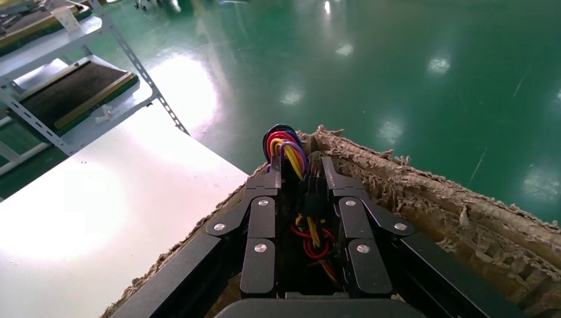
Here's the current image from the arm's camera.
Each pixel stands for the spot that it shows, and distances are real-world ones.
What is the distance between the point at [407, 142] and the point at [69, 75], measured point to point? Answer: My estimate is 193 centimetres.
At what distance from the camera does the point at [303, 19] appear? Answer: 259 centimetres or so.
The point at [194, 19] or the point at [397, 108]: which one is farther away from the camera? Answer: Farther: the point at [194, 19]
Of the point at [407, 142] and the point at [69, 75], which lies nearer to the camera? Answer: The point at [407, 142] is nearer the lens.
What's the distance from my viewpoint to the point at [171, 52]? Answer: That's 296 centimetres.
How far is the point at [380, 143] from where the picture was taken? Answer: 146 centimetres or so.
